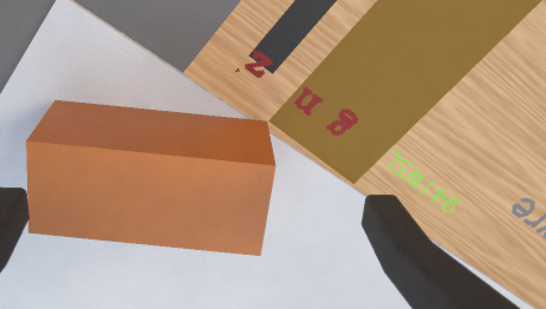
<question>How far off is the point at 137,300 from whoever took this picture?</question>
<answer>9.5 inches</answer>
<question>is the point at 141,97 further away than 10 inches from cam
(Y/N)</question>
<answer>N</answer>
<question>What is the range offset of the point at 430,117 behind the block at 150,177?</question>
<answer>1.6 inches</answer>
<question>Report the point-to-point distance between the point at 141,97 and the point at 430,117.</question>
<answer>4.1 inches</answer>
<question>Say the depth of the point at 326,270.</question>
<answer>9.5 inches</answer>
